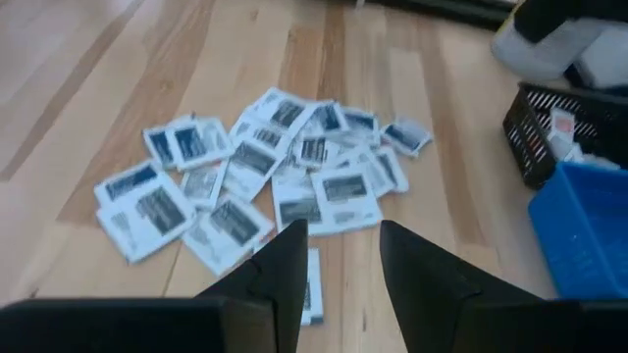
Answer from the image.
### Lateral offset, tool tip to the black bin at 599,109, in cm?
right by 31.0

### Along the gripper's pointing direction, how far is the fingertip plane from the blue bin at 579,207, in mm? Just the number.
126

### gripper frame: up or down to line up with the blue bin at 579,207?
down

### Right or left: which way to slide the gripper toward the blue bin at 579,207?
right

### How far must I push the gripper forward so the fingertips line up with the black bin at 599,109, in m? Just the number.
0.266

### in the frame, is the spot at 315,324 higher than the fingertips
no

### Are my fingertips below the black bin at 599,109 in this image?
yes

